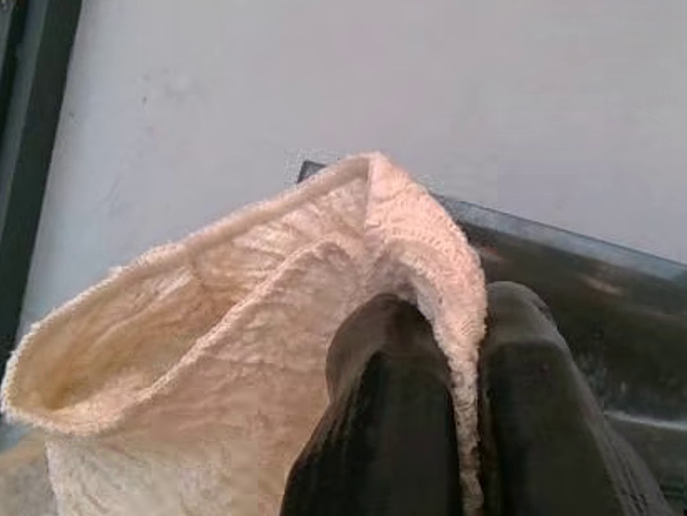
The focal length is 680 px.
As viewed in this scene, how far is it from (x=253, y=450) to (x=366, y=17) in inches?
23.75

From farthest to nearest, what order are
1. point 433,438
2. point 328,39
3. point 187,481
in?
point 328,39 > point 187,481 > point 433,438

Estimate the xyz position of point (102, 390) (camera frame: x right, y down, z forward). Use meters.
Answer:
(-0.042, 0.023, 0.122)

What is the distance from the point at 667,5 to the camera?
1.947 feet

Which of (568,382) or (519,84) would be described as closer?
(568,382)

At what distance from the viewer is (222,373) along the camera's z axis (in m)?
0.107

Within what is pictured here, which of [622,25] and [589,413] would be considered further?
[622,25]

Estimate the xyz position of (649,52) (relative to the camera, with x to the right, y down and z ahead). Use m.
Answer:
(0.282, -0.189, 0.602)

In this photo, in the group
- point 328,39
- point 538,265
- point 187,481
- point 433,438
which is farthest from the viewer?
point 328,39

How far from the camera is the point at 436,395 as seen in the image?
0.210 feet

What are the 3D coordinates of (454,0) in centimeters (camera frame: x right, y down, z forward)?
(10.6, -24.1, 63.2)

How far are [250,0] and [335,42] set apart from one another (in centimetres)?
9.3

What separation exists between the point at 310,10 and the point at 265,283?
60.7 cm

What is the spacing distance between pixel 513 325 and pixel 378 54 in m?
0.617

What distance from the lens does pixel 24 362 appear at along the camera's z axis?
0.385 ft

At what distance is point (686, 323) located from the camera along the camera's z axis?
49.2 centimetres

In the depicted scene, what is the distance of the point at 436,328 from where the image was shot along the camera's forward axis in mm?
75

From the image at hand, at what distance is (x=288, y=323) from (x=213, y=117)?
2.052ft

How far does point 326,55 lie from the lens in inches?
26.26

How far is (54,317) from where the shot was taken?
0.117m

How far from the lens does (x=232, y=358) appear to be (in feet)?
0.350
